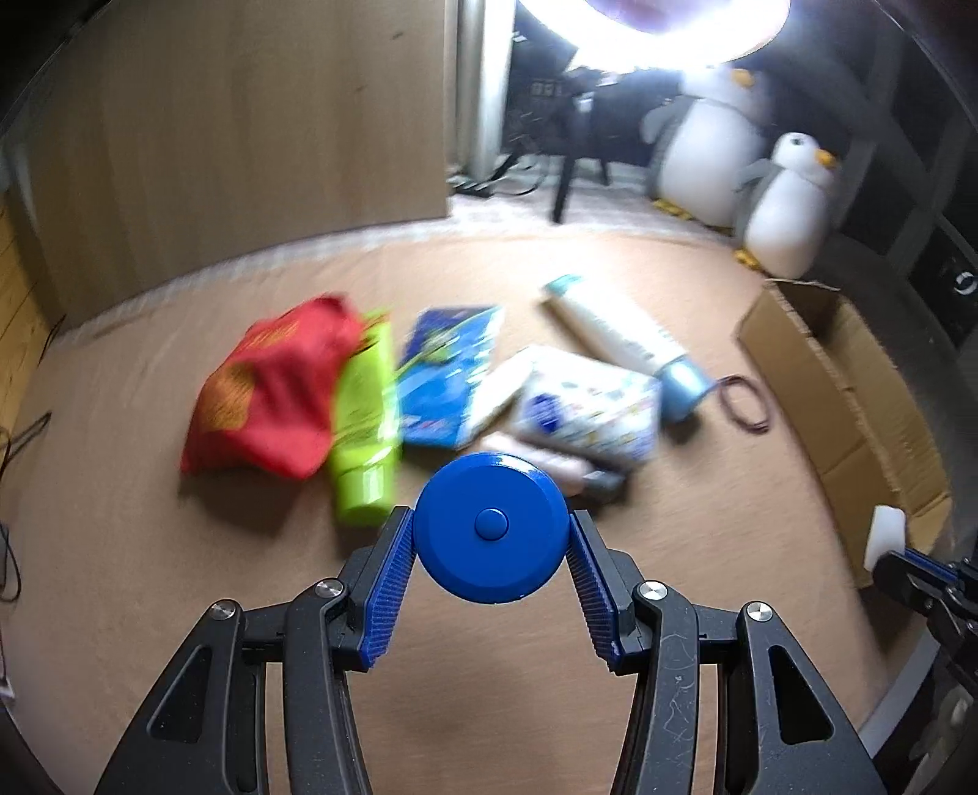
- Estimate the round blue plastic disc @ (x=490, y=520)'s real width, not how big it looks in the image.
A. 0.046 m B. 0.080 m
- A
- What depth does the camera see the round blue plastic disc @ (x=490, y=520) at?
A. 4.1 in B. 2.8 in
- A
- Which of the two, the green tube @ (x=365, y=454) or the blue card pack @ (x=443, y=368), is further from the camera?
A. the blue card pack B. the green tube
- A
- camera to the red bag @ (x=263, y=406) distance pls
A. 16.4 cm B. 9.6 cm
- A
